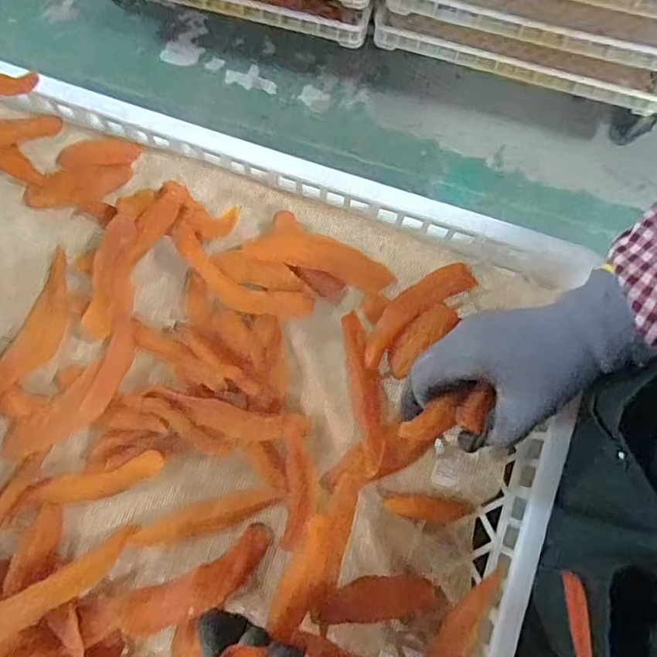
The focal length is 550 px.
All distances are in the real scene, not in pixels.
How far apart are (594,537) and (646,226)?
0.640 ft

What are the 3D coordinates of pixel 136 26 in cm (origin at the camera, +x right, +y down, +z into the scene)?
(-46.7, -73.4, 134.0)

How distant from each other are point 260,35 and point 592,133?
0.841 meters

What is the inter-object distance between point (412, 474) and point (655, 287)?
8.58 inches

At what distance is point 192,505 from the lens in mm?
443

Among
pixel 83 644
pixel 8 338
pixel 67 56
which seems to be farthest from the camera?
pixel 67 56

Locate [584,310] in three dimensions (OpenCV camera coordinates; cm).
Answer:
(16.2, -1.1, 34.8)

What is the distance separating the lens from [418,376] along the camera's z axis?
14.82 inches

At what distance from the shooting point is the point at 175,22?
135.6 centimetres

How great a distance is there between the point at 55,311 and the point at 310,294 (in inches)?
8.58

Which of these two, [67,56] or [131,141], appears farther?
[67,56]

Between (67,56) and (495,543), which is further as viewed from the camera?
(67,56)

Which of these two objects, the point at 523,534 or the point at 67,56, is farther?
the point at 67,56

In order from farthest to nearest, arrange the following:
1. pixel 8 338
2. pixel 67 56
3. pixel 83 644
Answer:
pixel 67 56 > pixel 8 338 > pixel 83 644

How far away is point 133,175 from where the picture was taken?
49.4 cm

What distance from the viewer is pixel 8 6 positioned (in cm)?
123.8

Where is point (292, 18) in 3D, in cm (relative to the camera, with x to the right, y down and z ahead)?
(-7.8, -66.8, 118.8)

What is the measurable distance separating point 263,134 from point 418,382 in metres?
1.102

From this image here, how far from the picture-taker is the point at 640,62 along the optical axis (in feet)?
3.496

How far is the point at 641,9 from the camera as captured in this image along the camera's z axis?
37.55 inches

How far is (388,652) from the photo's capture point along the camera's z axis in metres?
0.428

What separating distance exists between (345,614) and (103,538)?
0.640 ft

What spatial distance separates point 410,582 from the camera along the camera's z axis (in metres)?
0.426
